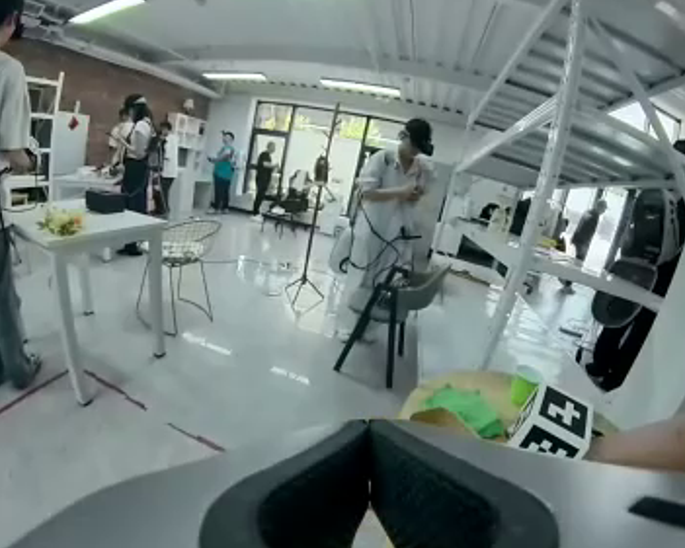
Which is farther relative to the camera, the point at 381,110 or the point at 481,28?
the point at 381,110

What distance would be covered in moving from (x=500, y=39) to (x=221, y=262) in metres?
3.900

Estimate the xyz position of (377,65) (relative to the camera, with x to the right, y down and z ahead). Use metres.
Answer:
(0.430, -2.758, 3.409)

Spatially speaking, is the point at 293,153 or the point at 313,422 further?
the point at 293,153

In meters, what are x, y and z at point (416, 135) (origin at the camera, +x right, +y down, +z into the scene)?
(0.451, -0.864, 1.698)

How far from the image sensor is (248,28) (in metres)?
3.157

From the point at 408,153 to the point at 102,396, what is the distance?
2.190m

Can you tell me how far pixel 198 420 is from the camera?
48.02 inches

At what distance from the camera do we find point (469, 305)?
1566 millimetres

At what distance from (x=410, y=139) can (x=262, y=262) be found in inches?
96.18

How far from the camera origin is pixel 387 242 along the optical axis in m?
1.962

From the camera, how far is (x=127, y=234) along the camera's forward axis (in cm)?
116.1

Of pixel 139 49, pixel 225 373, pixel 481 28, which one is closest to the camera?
pixel 225 373

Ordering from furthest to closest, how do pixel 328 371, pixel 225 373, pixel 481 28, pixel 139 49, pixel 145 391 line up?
pixel 139 49
pixel 481 28
pixel 328 371
pixel 225 373
pixel 145 391

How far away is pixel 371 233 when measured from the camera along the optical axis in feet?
6.359

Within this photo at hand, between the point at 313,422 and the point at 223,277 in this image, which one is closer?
the point at 313,422

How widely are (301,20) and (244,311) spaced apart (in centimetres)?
335.1

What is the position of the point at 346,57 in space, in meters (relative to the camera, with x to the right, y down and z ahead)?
(0.021, -2.965, 3.522)

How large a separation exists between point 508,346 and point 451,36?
3.317 meters

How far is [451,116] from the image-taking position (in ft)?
14.328

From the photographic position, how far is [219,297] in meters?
2.443

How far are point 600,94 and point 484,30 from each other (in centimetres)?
201.4

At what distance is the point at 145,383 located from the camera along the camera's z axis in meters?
1.329
